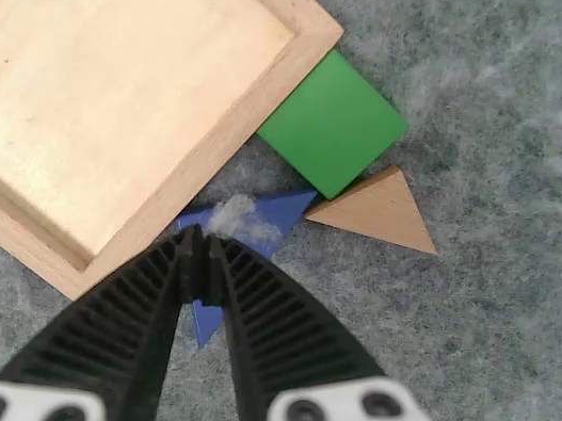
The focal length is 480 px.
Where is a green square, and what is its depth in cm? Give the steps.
Position in the image: (335, 123)
Opposite edges: (293, 166), (372, 87)
Apparent span = sqrt((372 - 293)**2 + (166 - 87)**2) = 112 px
Actual span ~ 3.6 cm
Distance = focal length * actual span / apparent span = 480 * 3.6 / 112 = 15.4 cm
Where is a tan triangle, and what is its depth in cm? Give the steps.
Position in the image: (378, 208)
Opposite edges: (370, 236), (389, 168)
Apparent span = sqrt((389 - 370)**2 + (236 - 168)**2) = 71 px
Actual span ~ 2.4 cm
Distance = focal length * actual span / apparent span = 480 * 2.4 / 71 = 16.2 cm
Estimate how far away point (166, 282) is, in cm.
10.7
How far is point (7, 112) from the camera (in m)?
0.16
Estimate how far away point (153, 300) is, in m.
0.10
